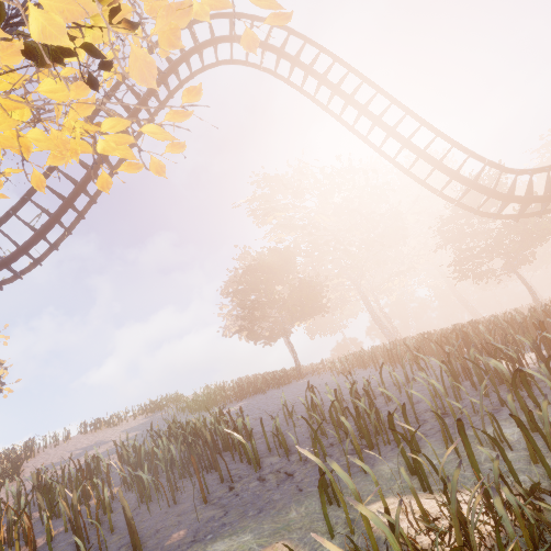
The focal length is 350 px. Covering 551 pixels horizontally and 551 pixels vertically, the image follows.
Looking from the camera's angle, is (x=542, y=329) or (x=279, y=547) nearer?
(x=279, y=547)

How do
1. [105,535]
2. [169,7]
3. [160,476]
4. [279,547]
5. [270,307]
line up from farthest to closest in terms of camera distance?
1. [270,307]
2. [160,476]
3. [105,535]
4. [279,547]
5. [169,7]

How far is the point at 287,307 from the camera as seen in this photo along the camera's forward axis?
30682 millimetres

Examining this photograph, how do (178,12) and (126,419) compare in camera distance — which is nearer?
(178,12)

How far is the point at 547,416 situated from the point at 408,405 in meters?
4.86

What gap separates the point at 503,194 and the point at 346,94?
8523 millimetres

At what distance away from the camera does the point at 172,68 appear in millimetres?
17334

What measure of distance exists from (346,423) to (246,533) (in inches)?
91.3

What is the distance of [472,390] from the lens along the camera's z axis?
27.7ft

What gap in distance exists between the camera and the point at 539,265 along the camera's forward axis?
53229 mm

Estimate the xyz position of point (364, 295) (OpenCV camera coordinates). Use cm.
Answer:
(986, 237, 4053)

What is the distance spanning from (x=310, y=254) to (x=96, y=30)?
35630mm

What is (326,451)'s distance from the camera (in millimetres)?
7223

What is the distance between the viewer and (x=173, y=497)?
22.9 feet

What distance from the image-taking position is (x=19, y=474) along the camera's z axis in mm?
16308

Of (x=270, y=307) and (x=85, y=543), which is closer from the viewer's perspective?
(x=85, y=543)

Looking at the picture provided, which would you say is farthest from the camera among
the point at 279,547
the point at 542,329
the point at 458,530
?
the point at 542,329

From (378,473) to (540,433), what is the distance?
7.43 ft

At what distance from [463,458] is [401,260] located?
145ft

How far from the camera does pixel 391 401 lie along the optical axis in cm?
959

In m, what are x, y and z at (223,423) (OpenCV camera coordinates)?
(-1.51, 4.18, 9.71)

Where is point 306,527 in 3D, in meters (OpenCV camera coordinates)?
(0.40, 3.36, 4.62)

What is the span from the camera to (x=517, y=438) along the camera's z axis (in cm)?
541
